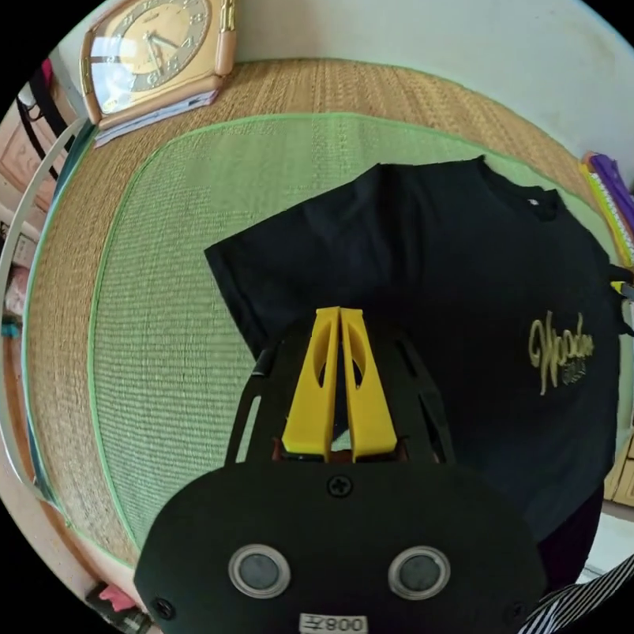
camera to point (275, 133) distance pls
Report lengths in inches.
Approximately 9.1 inches.
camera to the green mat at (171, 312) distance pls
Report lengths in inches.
Approximately 7.7 inches.
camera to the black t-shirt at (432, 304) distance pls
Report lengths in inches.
Approximately 7.5 inches.
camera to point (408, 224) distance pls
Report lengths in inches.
Approximately 7.9 inches.
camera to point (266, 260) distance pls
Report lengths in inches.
Approximately 7.8 inches.
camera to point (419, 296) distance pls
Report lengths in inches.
Approximately 7.5 inches.
